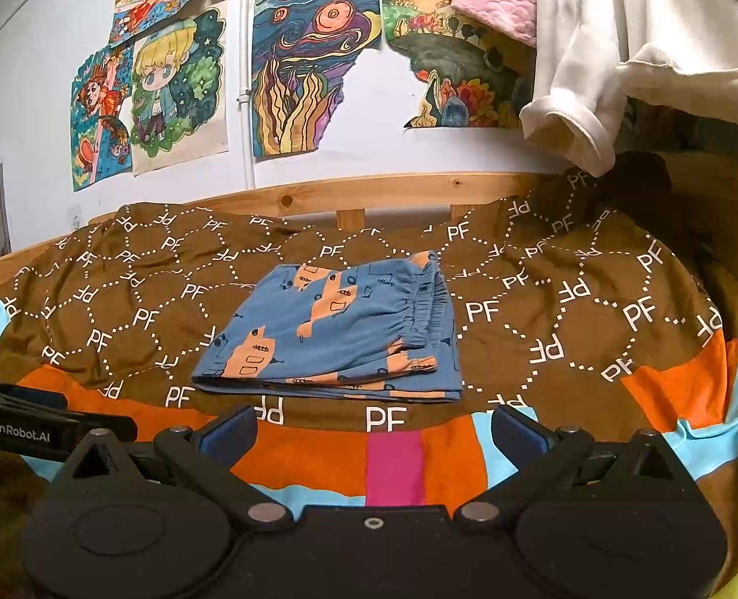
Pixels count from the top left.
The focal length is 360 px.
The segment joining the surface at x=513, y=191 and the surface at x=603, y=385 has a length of 402 millimetres.
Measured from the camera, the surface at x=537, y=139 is 413 millimetres away.
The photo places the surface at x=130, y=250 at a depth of 466 millimetres.
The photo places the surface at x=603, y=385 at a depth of 235 millimetres.
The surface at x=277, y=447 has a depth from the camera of 262 millimetres.
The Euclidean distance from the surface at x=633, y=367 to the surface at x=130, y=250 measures 635 millimetres.
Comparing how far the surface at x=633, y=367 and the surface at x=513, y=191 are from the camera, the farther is the surface at x=513, y=191.
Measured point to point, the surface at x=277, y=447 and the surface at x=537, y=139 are 469 millimetres apart.
